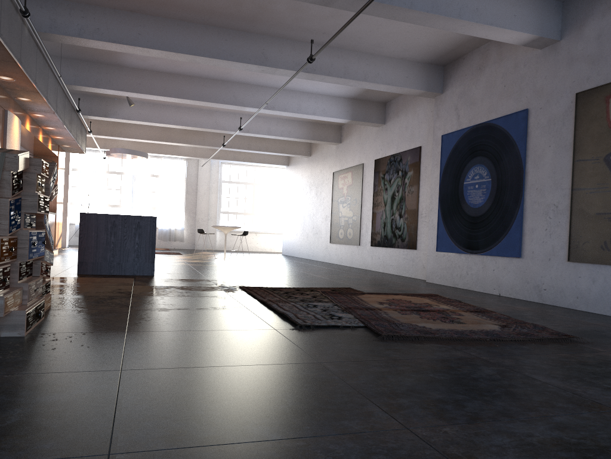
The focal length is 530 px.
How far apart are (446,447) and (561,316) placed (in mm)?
4414

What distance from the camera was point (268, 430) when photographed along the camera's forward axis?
2021 mm

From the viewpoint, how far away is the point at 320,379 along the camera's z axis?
278cm

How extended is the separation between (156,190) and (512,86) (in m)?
17.0

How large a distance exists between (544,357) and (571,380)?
1.94 feet

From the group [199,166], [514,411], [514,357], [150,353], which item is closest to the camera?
[514,411]

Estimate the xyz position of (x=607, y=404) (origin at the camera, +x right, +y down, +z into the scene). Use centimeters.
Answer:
(136, 79, 256)

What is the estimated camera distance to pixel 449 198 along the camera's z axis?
30.5 ft

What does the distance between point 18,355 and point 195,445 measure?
173 centimetres

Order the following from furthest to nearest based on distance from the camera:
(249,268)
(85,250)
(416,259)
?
(249,268) → (416,259) → (85,250)

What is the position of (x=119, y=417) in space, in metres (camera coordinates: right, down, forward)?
(-0.82, 0.69, 2.08)

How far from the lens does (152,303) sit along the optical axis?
5.36 meters

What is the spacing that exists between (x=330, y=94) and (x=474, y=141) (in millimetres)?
4316

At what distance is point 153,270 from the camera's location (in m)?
8.59

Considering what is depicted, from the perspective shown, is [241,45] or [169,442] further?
[241,45]

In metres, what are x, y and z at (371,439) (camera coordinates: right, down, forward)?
(0.16, 0.74, 1.97)

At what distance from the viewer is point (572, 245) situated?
6594mm

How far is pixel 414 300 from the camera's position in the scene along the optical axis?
6445 millimetres

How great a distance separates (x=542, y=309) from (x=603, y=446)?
457cm

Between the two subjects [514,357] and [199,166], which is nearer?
[514,357]

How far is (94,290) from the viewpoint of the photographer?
20.3ft

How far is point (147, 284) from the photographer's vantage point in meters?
7.13
